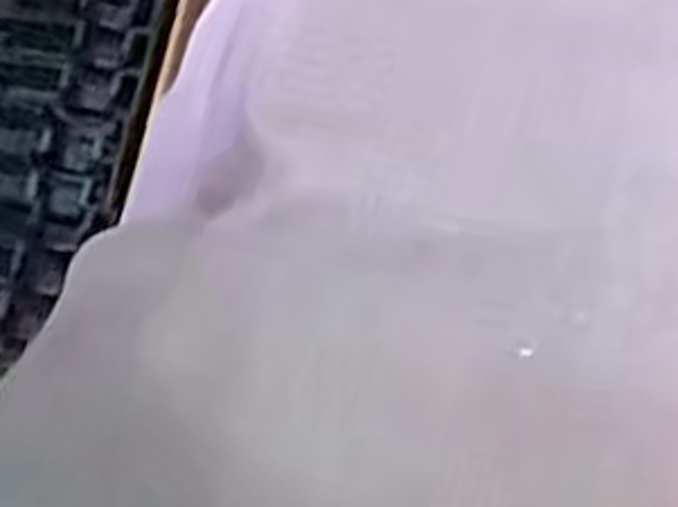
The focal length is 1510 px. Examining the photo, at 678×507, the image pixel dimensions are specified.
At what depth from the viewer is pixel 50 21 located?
0.774 meters

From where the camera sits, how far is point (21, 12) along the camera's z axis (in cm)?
78.0

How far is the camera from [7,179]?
745mm

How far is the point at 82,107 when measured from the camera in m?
0.758

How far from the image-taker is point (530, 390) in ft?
1.016

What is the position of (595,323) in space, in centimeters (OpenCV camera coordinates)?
(5.4, 1.5, 31.8)

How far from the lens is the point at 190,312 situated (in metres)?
0.337

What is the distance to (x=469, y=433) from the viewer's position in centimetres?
30.5

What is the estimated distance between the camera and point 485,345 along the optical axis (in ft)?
1.028

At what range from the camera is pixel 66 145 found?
74.9 centimetres
